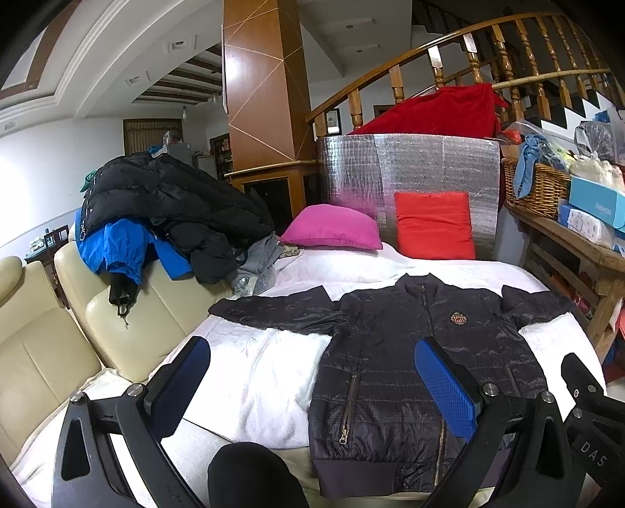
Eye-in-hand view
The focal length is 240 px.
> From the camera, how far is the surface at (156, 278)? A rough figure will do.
24 inches.
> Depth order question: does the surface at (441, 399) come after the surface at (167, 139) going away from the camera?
No.
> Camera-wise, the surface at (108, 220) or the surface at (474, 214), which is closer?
The surface at (108, 220).
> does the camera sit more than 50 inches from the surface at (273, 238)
No.
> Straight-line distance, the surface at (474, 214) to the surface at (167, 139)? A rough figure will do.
170 inches.
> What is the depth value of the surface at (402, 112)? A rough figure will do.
40 inches.
